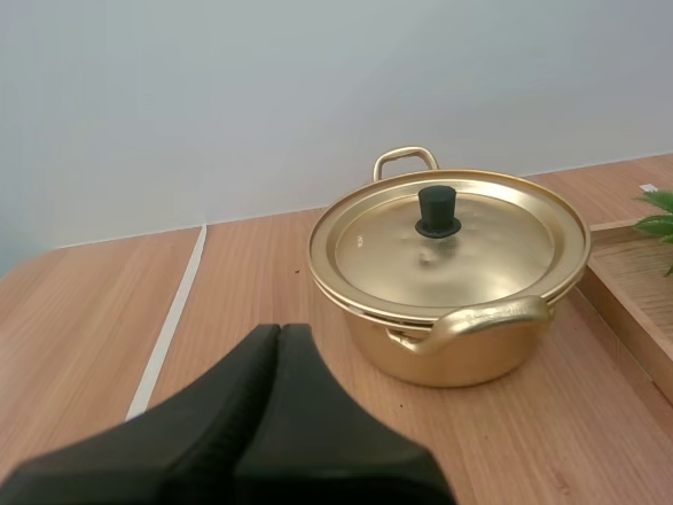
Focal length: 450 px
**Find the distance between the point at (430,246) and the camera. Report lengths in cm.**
26.9 centimeters, roughly.

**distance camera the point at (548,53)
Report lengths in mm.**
422 millimeters, roughly.

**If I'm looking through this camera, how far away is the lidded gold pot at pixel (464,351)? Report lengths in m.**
The depth is 0.240 meters.

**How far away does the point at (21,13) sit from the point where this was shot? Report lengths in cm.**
The point at (21,13) sits about 38.7 centimeters away.

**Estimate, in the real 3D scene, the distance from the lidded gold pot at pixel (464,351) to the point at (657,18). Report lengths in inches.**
Straight line: 15.5 inches.

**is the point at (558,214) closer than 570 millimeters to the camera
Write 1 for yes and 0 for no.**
1

